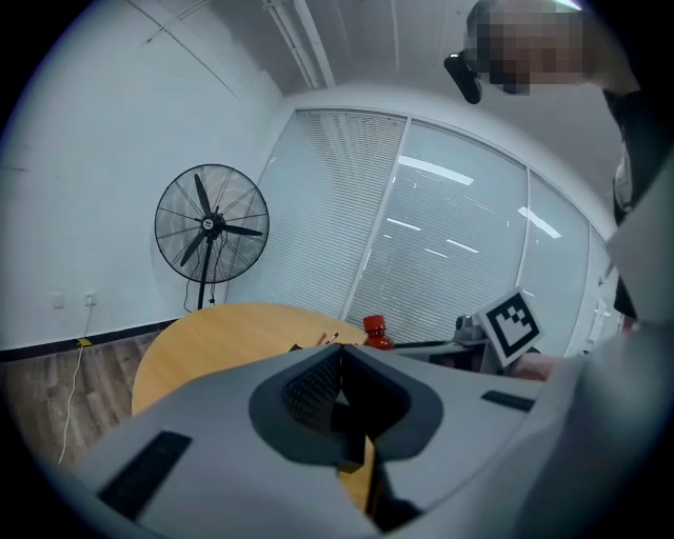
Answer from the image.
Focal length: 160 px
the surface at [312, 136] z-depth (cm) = 113.1
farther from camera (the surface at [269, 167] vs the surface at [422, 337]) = surface at [269, 167]
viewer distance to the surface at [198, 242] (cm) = 80.7
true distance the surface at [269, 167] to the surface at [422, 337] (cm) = 180.7
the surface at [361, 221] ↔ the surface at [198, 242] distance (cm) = 107.3
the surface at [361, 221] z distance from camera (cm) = 103.1
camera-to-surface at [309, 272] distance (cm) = 110.3
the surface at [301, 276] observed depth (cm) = 111.6
